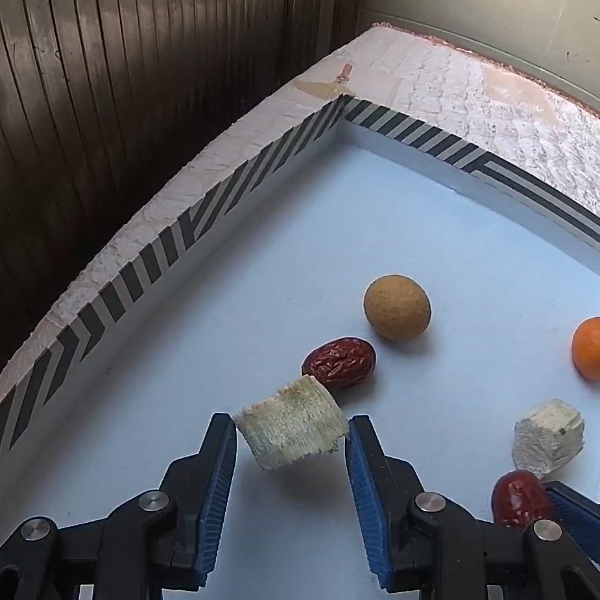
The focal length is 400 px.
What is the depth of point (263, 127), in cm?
26.2
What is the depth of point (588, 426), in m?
0.149
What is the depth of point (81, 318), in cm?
12.5
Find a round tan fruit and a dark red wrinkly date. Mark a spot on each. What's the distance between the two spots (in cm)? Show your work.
Round tan fruit: pixel (396, 305), depth ~ 15.0 cm
Dark red wrinkly date: pixel (346, 361), depth ~ 14.3 cm
Offset across the image ~ 2.9 cm
Depth offset = 15.0 - 14.3 = 0.7 cm
Distance = sqrt(offset across the image**2 + depth offset**2) = sqrt(2.9**2 + 0.7**2) = 3.0 cm
